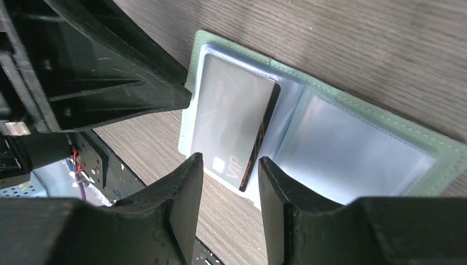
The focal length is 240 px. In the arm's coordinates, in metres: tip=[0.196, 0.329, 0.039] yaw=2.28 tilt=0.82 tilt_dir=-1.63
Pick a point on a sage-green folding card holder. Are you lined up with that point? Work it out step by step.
Sage-green folding card holder: at (441, 152)
Going straight down, the gripper lands at: (244, 152)
Error right in the image ≈ 0.099 m
Error up in the image ≈ 0.023 m
Image right, in the arm's axes = (cos(yaw), sin(yaw)) = (cos(2.28), sin(2.28)) = (-0.651, 0.759)
Image up, in the arm's axes = (-sin(yaw), cos(yaw)) = (-0.759, -0.651)
Move = error right × image right + error up × image up = 0.099 × (-0.651, 0.759) + 0.023 × (-0.759, -0.651) = (-0.082, 0.060) m
Target = tip + move = (0.196, 0.329) + (-0.082, 0.060) = (0.114, 0.389) m
Distance to move = √((-0.082)² + 0.060²) = 0.102 m
Lined up (within 0.02 m)? 0.102 ≥ 0.02, so no
